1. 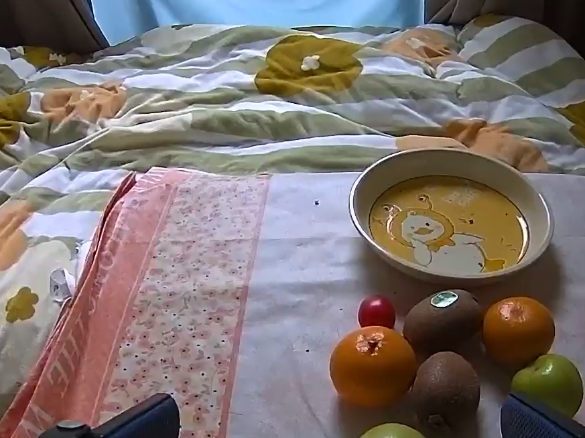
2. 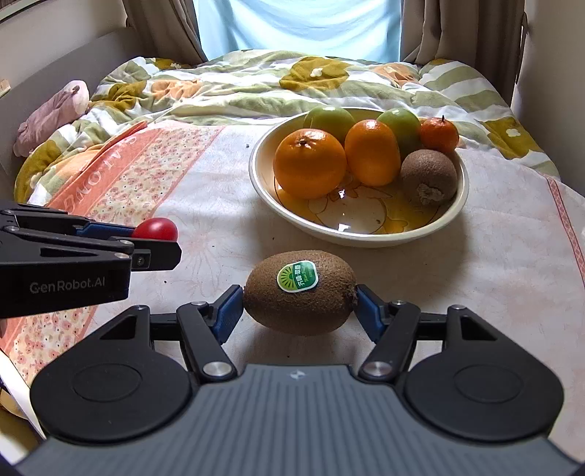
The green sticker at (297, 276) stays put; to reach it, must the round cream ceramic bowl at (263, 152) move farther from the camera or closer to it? closer
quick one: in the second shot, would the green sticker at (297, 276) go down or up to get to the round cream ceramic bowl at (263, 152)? up
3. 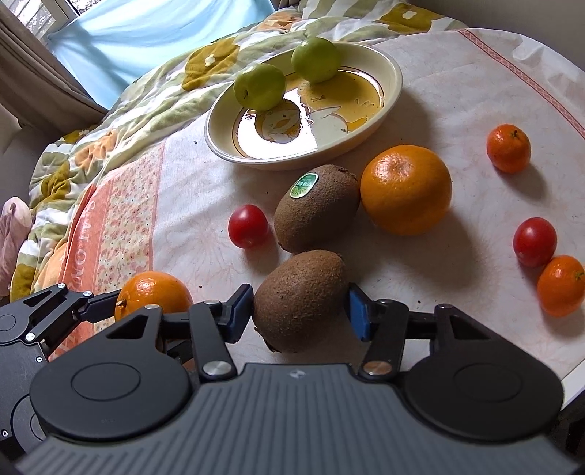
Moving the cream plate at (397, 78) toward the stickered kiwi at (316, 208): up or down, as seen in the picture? down
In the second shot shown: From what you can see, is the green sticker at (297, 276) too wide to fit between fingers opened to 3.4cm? no
